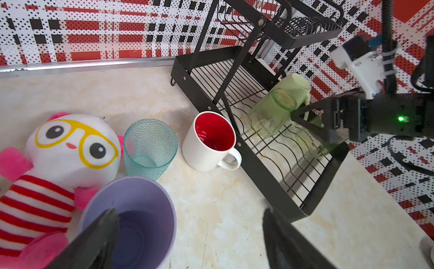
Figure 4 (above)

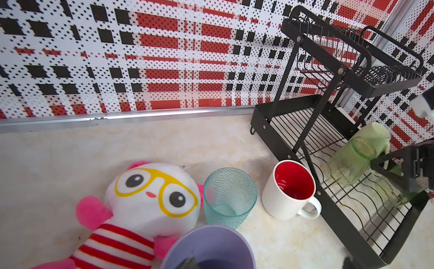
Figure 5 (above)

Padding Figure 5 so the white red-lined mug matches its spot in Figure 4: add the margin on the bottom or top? bottom
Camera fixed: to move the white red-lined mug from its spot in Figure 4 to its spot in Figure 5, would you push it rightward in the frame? yes
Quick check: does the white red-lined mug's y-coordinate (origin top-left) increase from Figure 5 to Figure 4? no
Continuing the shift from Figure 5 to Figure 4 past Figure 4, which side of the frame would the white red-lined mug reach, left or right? left
